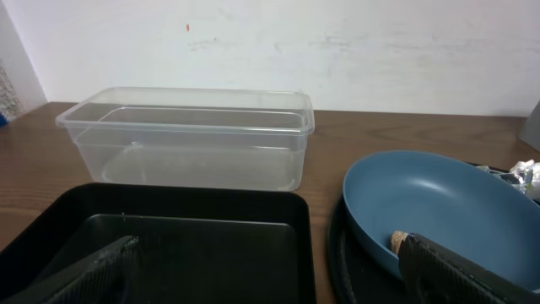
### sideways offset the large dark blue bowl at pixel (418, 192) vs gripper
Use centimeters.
Right by 19.1 cm.

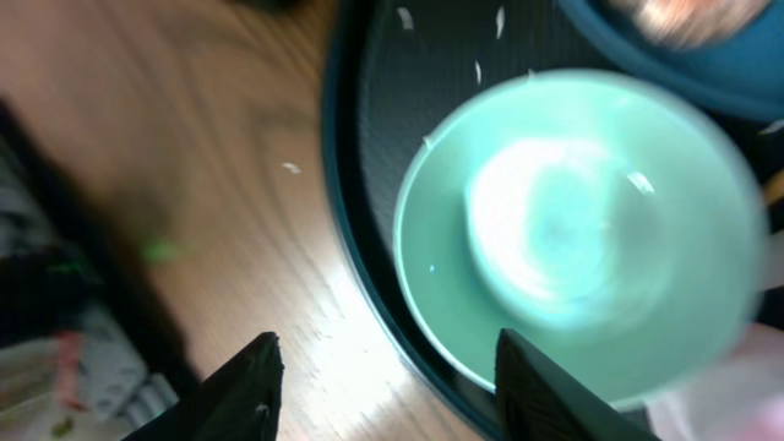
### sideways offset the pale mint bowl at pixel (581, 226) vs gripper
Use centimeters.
Right by 9.0 cm.

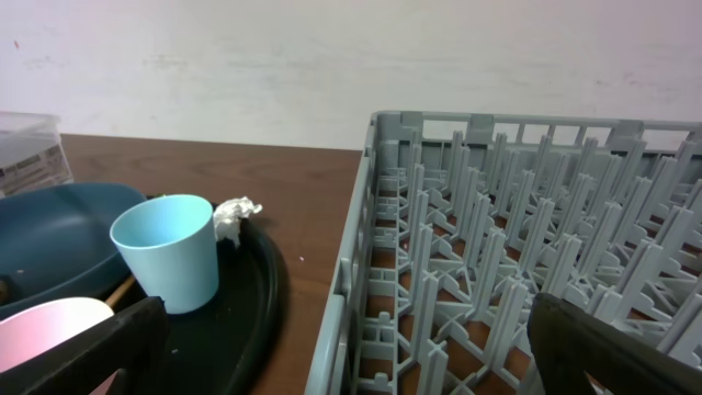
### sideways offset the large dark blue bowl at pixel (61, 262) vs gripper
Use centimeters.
Left by 29.6 cm.

